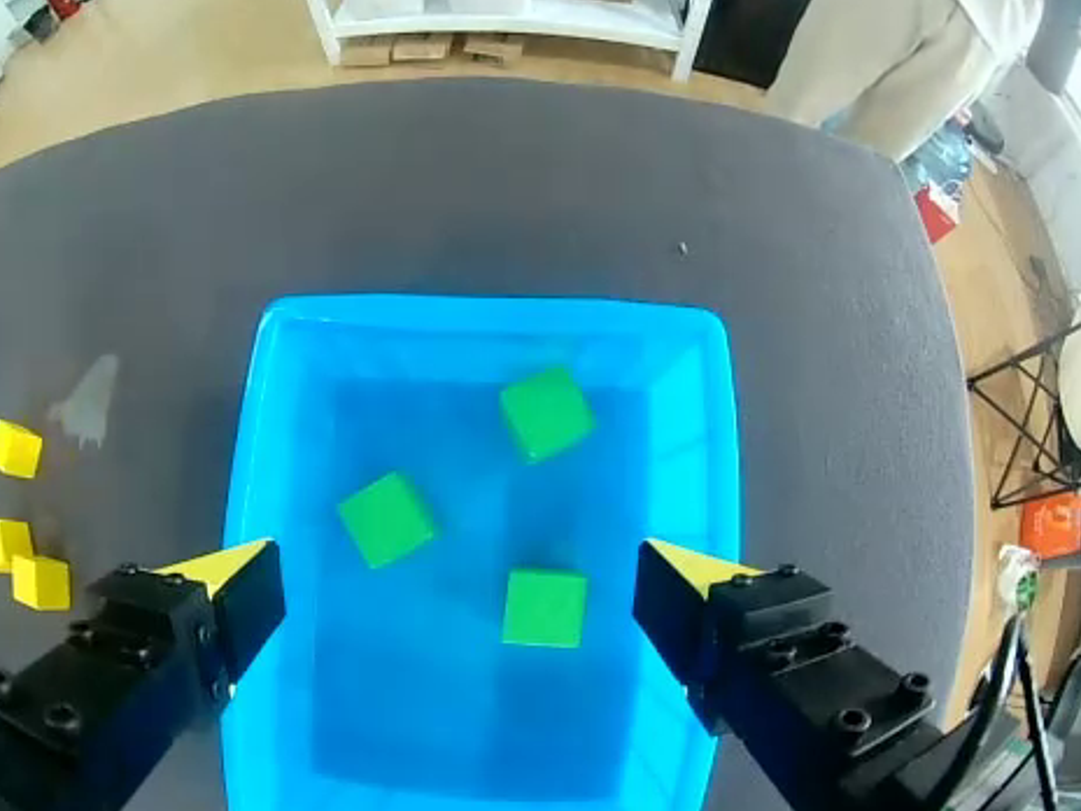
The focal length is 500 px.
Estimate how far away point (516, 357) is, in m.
0.190
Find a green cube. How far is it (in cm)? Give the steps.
Location: (385, 518)
Opposite edges: (368, 488), (407, 554)
Size in the image = √((407 - 368)² + (554 - 488)²) = 77 px
Real size ≈ 3.1 cm
Depth = focal length · real size / size in the image = 500 · 3.1 / 77 = 20.1 cm
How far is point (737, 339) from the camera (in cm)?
23.0
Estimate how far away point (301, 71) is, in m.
1.336
